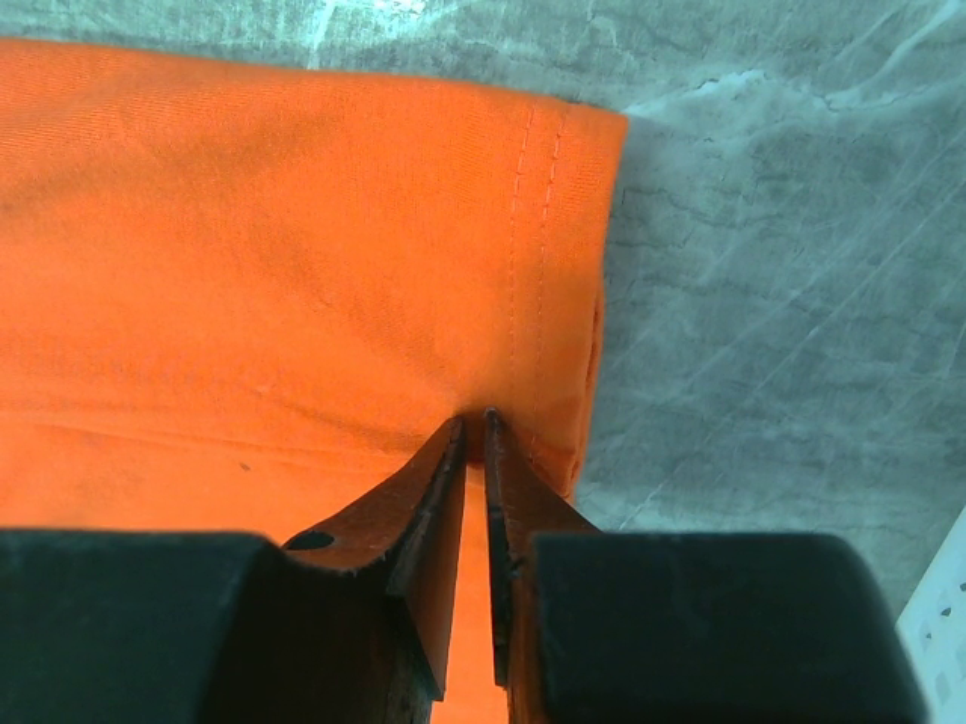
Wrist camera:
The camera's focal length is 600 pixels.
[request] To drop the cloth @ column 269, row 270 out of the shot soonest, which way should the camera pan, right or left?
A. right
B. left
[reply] A. right
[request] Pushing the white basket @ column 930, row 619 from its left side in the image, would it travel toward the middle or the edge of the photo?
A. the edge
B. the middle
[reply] A. the edge
